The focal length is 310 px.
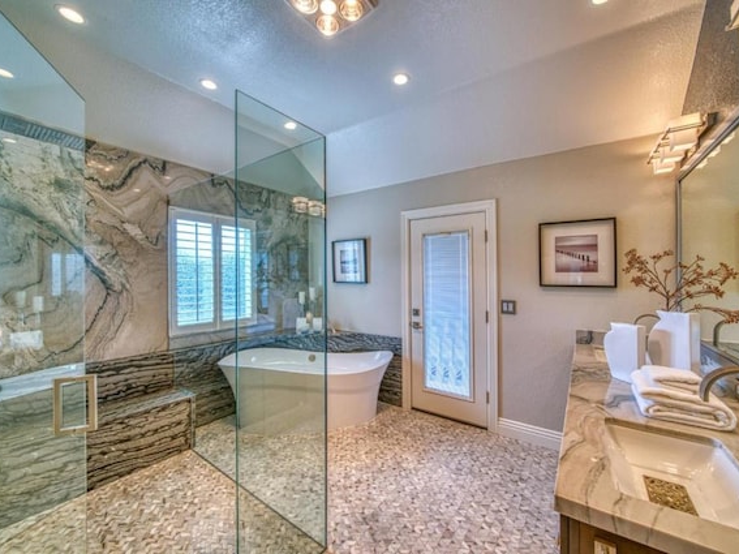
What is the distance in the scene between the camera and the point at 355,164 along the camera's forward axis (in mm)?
3428

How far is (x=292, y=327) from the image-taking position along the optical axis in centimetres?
313

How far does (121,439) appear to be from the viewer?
7.68ft

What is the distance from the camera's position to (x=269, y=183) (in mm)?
2687

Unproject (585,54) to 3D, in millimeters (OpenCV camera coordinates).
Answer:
(1350, -1386, 1870)

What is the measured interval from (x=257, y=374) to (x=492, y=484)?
2.14m

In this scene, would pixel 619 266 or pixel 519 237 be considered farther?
pixel 519 237

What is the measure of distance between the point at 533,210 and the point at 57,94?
3.59m

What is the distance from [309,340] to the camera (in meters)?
3.07

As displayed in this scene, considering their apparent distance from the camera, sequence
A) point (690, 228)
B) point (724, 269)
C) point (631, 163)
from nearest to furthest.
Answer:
point (724, 269) < point (690, 228) < point (631, 163)

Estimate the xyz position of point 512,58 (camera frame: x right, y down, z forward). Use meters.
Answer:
(0.90, -1.37, 1.89)

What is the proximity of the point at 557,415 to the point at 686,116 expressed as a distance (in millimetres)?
2275

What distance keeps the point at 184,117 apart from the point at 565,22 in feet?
9.03

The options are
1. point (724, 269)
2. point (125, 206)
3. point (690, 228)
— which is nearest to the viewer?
point (724, 269)

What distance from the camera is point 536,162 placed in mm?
2627

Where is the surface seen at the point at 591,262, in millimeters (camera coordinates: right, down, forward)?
(1772, -114, 2397)

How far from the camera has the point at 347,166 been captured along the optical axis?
349 cm

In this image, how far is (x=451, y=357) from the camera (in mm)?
3099

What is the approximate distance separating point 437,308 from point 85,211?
10.5 feet

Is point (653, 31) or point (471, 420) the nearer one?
point (653, 31)

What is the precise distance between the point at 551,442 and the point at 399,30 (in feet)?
10.6

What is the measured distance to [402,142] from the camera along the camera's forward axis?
9.71ft

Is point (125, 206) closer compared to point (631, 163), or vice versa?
point (631, 163)
